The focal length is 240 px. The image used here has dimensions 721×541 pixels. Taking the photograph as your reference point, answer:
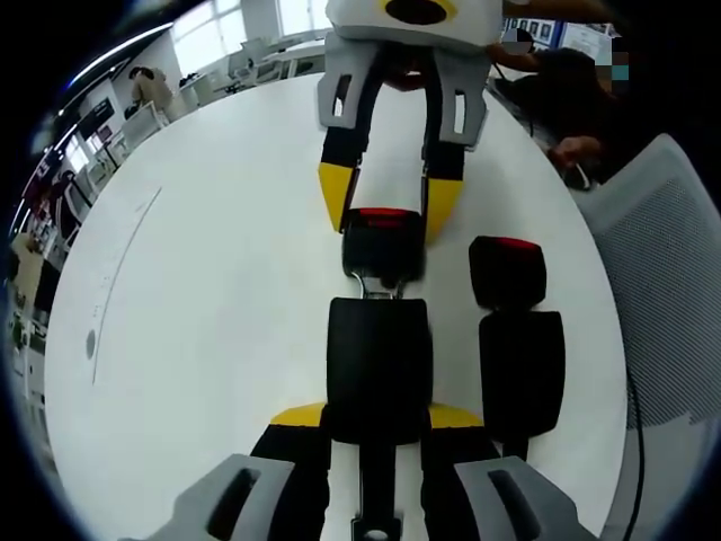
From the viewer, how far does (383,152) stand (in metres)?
0.22

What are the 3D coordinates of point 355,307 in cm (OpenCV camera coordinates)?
(-0.8, 1.0, 12.1)

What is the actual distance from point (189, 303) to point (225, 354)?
61 millimetres

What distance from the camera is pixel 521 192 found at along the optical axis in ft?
0.66

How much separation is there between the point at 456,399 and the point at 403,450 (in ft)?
0.15

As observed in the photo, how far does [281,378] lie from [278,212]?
5.33 inches

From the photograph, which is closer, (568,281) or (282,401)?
(282,401)

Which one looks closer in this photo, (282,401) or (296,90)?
(282,401)

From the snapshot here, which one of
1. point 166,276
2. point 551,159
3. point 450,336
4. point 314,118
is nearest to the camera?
point 450,336

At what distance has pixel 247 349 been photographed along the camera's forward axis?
142 mm

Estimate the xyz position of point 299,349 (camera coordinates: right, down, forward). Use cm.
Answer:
(-4.6, 3.9, 14.2)

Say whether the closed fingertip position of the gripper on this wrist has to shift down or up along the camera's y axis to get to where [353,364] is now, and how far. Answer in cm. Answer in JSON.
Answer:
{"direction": "up", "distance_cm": 2.2}

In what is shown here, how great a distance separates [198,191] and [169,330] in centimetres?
17.0

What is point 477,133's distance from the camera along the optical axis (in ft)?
0.36

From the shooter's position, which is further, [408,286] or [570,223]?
[570,223]

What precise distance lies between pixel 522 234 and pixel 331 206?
0.16 m

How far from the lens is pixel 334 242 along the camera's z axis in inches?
6.85

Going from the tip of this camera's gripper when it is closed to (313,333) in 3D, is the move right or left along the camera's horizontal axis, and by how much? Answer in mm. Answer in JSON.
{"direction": "left", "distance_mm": 40}

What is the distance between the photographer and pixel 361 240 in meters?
0.15

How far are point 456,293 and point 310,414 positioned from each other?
0.12 meters

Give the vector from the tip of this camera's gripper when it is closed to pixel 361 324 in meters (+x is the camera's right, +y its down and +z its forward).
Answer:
(-0.009, -0.041, 0.002)

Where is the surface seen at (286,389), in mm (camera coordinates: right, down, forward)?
(-53, 63, 132)

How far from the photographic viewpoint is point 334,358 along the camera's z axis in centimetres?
11.2

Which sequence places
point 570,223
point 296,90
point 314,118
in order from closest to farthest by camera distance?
point 570,223 → point 314,118 → point 296,90

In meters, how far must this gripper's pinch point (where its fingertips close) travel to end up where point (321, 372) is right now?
0.04

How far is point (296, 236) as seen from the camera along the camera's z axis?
17.7 cm

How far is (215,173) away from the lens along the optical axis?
0.22m
